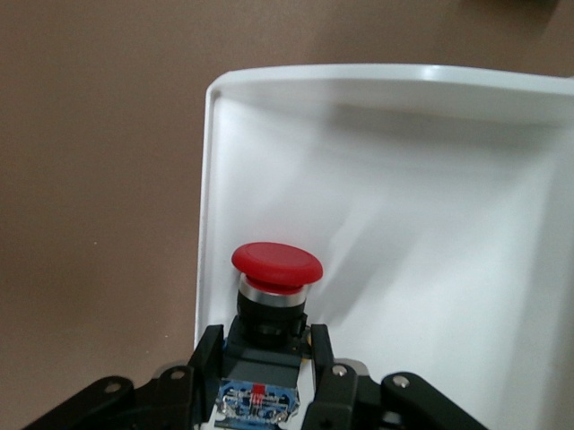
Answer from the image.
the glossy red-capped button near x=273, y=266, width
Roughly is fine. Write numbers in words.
Four centimetres
